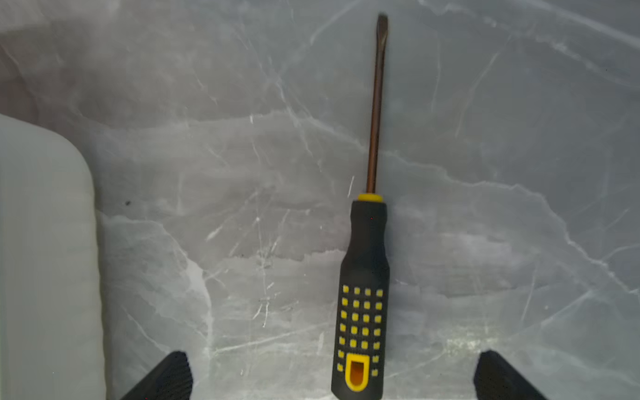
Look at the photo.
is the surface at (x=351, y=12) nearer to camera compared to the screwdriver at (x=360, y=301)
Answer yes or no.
no
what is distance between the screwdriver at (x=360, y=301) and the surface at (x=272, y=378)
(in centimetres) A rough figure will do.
8 cm
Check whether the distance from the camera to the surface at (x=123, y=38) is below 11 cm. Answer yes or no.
no
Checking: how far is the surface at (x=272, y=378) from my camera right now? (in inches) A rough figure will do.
7 in
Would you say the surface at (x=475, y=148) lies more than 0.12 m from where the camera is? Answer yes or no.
yes
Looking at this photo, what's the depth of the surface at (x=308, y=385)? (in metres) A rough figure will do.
0.18 m
